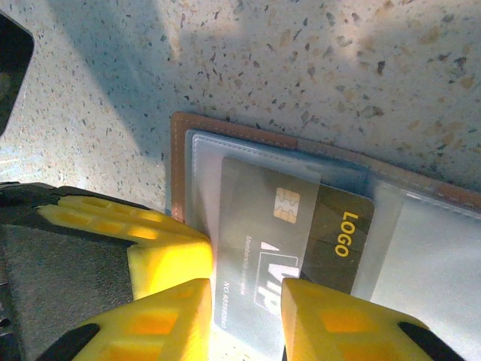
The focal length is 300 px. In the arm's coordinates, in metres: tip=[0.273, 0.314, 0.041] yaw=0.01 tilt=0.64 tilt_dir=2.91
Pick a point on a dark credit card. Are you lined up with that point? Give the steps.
Dark credit card: at (278, 214)
Where the gripper would land if lowered vertically: (273, 267)
Error right in the image ≈ 0.002 m
Error up in the image ≈ 0.022 m
Image right, in the arm's axes = (cos(yaw), sin(yaw)) = (cos(0.01), sin(0.01)) = (1.000, 0.010)
Image up, in the arm's axes = (-sin(yaw), cos(yaw)) = (-0.010, 1.000)
Move = error right · image right + error up · image up = 0.002 · (1.000, 0.010) + 0.022 · (-0.010, 1.000) = (0.002, 0.022) m
Target = tip + move = (0.273, 0.314) + (0.002, 0.022) = (0.275, 0.336) m
Distance to move = √(0.002² + 0.022²) = 0.022 m
Lined up (within 0.02 m)? 0.022 ≥ 0.02, so no
